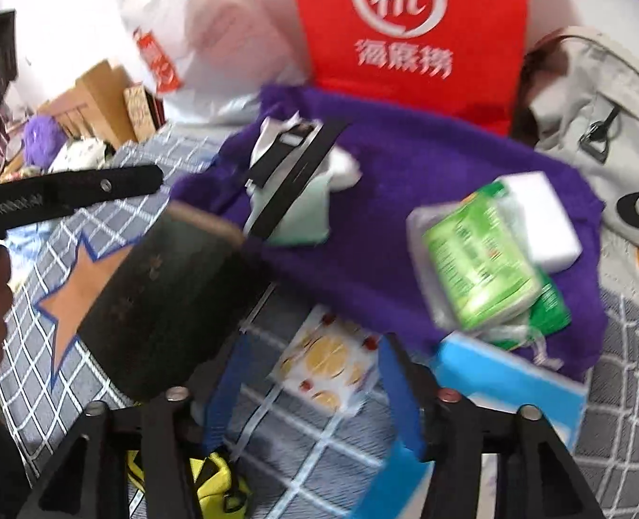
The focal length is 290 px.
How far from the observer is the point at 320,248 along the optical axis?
219 mm

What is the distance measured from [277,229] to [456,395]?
16.8 centimetres

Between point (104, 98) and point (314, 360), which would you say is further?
point (104, 98)

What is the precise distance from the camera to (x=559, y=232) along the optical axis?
0.156m

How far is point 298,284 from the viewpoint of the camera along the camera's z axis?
0.184m

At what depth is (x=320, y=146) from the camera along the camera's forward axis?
23.4cm

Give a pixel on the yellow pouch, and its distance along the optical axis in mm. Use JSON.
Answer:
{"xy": [209, 489], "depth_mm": 112}

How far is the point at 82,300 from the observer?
0.231 metres

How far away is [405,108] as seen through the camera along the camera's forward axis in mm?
257

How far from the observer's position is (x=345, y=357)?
0.172 m

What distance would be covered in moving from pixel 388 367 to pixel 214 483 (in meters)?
0.116

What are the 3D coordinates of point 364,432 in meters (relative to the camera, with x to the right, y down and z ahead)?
(0.027, 0.102, 0.149)

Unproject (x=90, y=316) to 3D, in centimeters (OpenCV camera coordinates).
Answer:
(-15.2, 3.8, 14.7)

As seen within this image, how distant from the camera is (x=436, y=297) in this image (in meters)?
0.171

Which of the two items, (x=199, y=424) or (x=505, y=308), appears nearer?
(x=199, y=424)

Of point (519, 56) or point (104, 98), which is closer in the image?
point (519, 56)

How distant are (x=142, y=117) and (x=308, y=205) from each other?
2.462 ft

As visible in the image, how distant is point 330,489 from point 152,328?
0.138 meters
